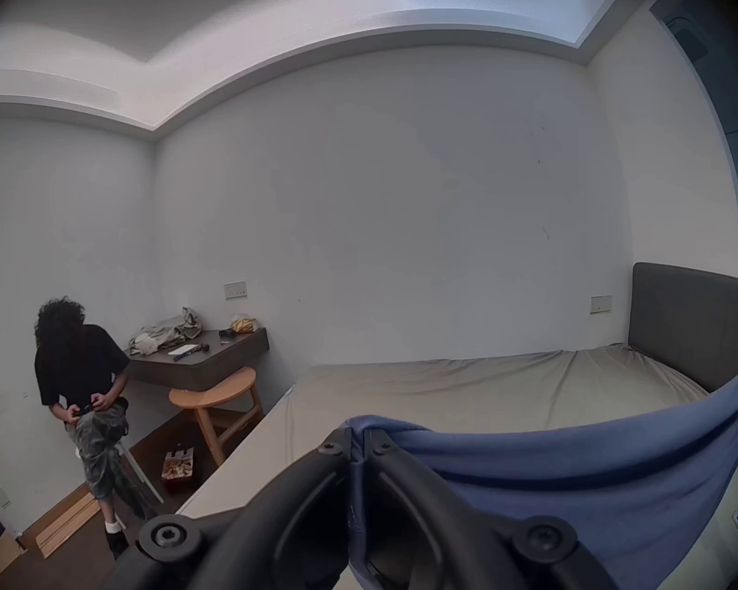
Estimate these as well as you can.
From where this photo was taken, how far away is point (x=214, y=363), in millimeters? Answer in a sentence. Point (x=214, y=363) lies at roughly 1034 millimeters from the camera.
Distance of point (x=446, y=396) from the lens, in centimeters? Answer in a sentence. Looking through the camera, point (x=446, y=396) is about 98.4 centimeters away.
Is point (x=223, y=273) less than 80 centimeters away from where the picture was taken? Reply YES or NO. NO
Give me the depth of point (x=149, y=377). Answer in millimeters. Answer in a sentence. The camera is separated from point (x=149, y=377) by 1003 millimeters.
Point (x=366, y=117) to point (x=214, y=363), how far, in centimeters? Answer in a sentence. Point (x=366, y=117) and point (x=214, y=363) are 147.1 centimeters apart.
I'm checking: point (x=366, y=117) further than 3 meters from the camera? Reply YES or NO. NO
